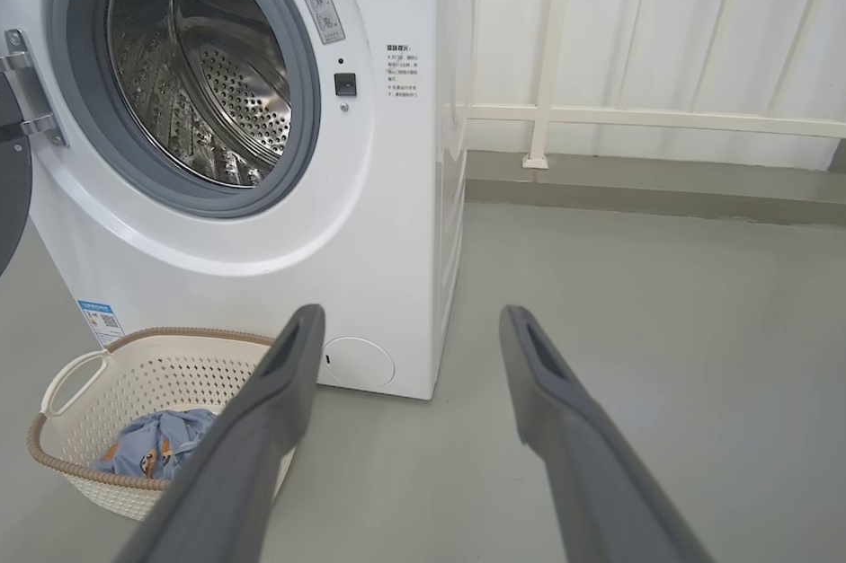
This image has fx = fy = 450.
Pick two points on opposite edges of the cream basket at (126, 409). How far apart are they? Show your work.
Physical size ≈ 22.7 cm
Edge pixels: (72, 483), (188, 327)
Apparent size = √((188 − 72)² + (483 − 327)²) = 194 px
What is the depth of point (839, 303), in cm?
80.1
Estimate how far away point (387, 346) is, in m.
0.593
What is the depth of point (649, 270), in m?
0.927
